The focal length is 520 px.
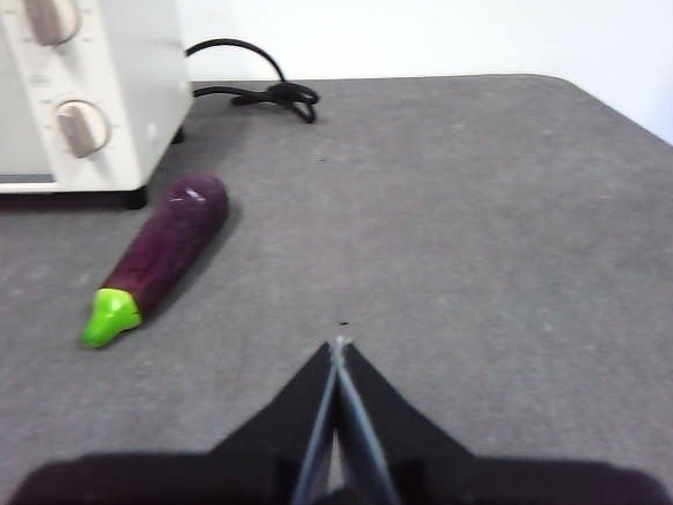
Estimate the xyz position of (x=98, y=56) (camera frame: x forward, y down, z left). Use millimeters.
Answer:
(345, -129, 157)

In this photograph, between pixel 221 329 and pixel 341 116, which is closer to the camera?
pixel 221 329

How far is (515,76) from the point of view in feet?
2.537

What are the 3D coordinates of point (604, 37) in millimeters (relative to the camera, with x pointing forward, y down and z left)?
(737, -306, -380)

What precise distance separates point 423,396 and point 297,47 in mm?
598

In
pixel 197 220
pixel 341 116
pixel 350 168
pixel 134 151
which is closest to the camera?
pixel 197 220

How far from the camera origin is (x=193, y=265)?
1.200ft

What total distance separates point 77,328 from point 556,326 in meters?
0.288

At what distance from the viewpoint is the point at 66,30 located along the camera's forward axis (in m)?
0.333

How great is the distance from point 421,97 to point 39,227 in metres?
0.484

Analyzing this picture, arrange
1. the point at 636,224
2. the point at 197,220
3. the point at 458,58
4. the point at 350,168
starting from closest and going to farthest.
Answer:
the point at 197,220
the point at 636,224
the point at 350,168
the point at 458,58

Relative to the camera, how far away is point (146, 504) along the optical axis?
0.171 feet

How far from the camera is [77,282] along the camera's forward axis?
1.142 ft

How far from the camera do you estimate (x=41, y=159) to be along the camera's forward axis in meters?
0.383

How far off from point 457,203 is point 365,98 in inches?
11.64

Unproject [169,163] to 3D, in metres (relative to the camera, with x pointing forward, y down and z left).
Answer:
(0.506, -0.086, 0.162)

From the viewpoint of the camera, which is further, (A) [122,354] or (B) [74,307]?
(B) [74,307]

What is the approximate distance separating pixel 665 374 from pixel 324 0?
61.4cm

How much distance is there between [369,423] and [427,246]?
309mm

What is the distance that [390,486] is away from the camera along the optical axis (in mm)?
72

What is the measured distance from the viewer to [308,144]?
55.4cm

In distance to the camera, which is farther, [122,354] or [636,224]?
[636,224]

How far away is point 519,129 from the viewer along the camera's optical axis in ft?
1.942
